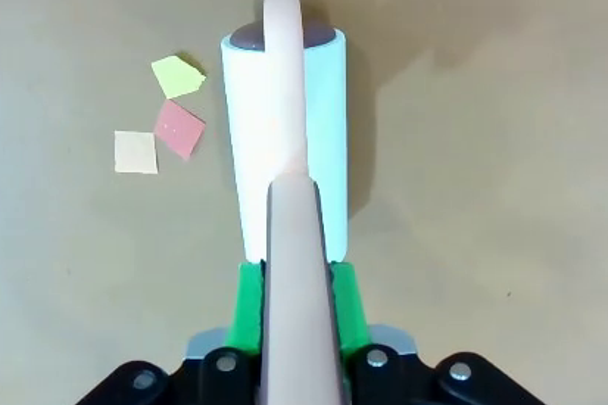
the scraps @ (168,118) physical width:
2.6 centimetres
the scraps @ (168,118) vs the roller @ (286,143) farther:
the scraps
